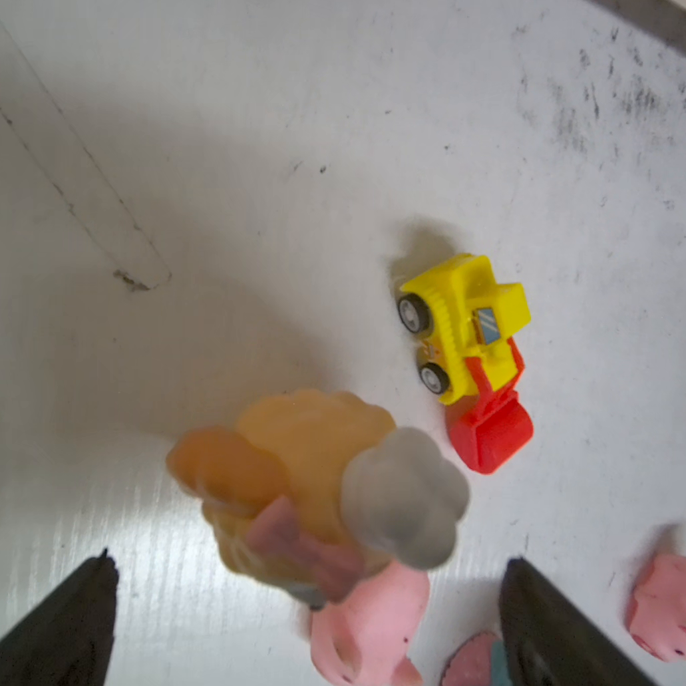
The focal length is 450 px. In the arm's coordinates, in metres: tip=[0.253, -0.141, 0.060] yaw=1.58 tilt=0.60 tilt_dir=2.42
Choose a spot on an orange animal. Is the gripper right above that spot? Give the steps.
Orange animal: pixel (293, 471)
Spot straight below the gripper: (244, 497)
Gap right in the picture ~ -0.006 m, after correcting for the viewing angle (in raw pixels, the point is right of the landing spot)
Gap up in the picture ~ 0.024 m
Picture right, in the arm's axes = (cos(yaw), sin(yaw)) = (cos(1.58), sin(1.58)) = (-0.009, 1.000)
Picture up, in the arm's axes = (-sin(yaw), cos(yaw)) = (-1.000, -0.009)
Move = gap right * picture right + gap up * picture up = -0.006 * (-0.009, 1.000) + 0.024 * (-1.000, -0.009) = (-0.024, -0.006) m
Target = tip + move = (0.253, -0.141) + (-0.024, -0.006) = (0.229, -0.147) m
Length of the move = sqrt((-0.024)**2 + (-0.006)**2) = 0.025 m
Lined up (within 0.02 m)? 0.025 >= 0.02, so no
